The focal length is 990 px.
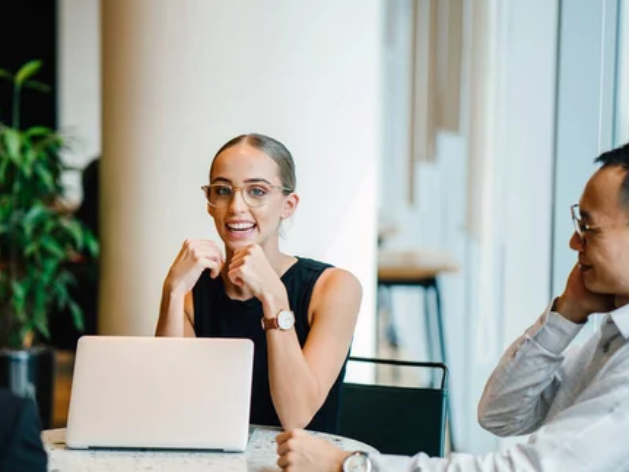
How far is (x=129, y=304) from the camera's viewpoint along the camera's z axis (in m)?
3.60

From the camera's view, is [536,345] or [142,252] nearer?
[536,345]

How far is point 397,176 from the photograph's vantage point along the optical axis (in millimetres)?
7722

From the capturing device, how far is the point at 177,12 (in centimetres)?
344

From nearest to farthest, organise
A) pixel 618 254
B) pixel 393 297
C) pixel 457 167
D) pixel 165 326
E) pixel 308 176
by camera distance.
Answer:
1. pixel 618 254
2. pixel 165 326
3. pixel 308 176
4. pixel 457 167
5. pixel 393 297

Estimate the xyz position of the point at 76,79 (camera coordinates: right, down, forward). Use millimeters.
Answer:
(-2198, -1443, 9075)

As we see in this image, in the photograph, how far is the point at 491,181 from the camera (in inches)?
190

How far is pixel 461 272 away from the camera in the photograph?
5.68 metres

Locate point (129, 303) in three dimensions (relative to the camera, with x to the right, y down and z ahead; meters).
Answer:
(-0.68, 0.25, 3.60)

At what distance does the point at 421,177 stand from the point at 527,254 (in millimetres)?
3070

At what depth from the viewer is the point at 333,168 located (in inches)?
133

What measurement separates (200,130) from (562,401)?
1.93m

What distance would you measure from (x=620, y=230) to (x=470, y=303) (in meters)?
3.87

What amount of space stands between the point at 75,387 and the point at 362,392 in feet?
2.73

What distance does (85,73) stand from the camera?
359 inches

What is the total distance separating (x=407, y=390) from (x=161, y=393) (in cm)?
76

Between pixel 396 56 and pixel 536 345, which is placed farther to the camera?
pixel 396 56

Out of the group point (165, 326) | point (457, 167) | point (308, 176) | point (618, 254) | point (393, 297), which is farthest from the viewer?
point (393, 297)

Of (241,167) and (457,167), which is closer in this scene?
(241,167)

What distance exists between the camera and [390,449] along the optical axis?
2343 millimetres

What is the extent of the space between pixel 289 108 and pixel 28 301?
201cm

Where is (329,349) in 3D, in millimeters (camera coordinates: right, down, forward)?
(30, 238, 2063)

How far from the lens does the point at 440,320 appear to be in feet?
17.1
